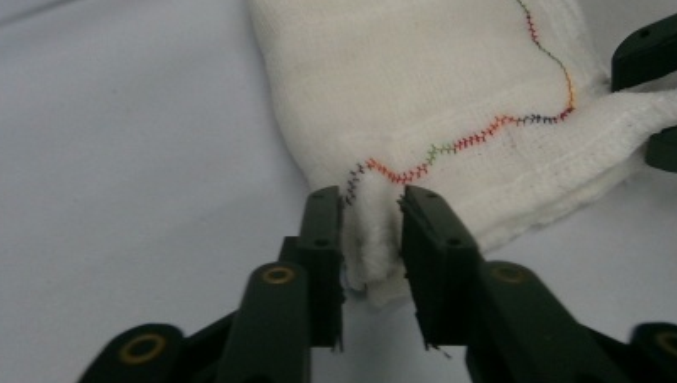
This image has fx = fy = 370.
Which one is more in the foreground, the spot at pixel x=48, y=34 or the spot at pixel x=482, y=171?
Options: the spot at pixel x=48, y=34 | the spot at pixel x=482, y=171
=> the spot at pixel x=482, y=171
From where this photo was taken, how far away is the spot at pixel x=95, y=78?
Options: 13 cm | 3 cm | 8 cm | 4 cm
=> 13 cm
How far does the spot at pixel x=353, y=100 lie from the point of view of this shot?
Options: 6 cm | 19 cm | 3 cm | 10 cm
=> 10 cm
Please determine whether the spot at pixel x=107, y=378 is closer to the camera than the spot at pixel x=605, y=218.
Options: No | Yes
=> Yes
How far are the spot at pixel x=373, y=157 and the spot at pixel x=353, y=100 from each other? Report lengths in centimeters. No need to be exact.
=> 2 cm
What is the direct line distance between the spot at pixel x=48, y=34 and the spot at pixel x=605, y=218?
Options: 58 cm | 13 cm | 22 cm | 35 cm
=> 22 cm
